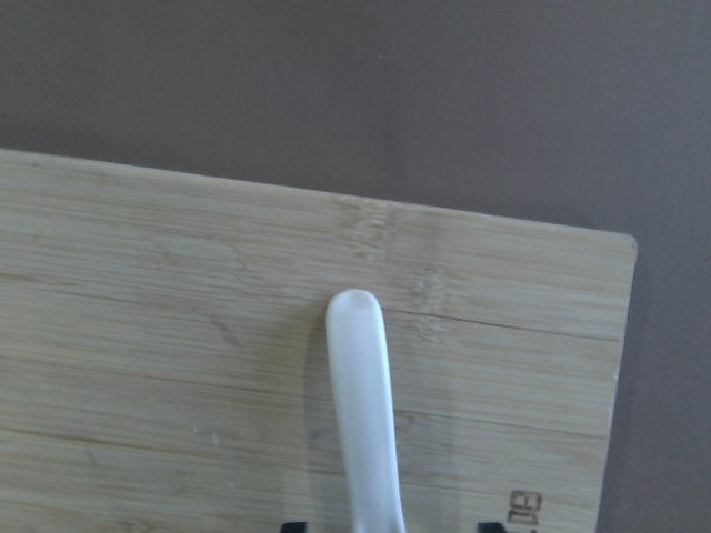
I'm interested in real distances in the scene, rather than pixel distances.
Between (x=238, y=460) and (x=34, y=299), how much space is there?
8.1 centimetres

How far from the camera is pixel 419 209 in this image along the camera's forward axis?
0.162m

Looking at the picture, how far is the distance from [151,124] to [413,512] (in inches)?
6.00

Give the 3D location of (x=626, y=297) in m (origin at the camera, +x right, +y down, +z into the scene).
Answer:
(0.085, 0.009, 0.163)

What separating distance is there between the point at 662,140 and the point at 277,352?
0.147m

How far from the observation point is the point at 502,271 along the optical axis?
16.2 cm

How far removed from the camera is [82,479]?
0.161m

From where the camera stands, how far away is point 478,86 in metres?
0.174

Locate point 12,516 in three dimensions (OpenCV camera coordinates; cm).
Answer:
(-10.8, 7.8, 16.1)

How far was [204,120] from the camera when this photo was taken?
0.173 metres

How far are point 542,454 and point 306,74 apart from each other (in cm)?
14.6

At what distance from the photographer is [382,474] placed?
14.7 centimetres

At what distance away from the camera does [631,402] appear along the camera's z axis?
0.175 m

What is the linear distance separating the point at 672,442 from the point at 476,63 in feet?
0.476

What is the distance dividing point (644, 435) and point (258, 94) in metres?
0.174

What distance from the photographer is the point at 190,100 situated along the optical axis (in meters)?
0.172

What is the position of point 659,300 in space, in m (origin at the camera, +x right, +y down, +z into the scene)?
(0.103, 0.010, 0.175)

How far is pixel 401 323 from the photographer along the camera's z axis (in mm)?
162
